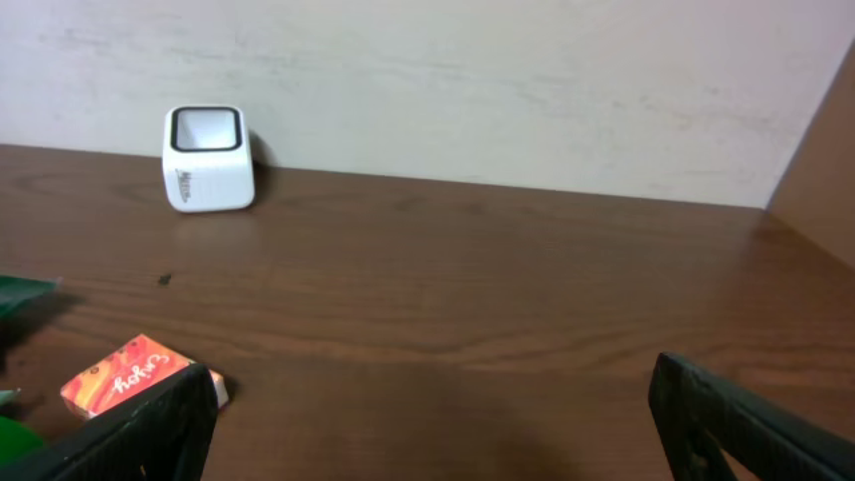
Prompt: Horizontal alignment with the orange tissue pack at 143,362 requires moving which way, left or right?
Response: left

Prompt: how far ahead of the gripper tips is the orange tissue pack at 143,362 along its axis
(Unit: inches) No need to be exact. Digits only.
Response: 5

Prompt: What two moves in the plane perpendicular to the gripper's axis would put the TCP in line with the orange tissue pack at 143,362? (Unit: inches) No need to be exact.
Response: 7 to the left, then 4 down

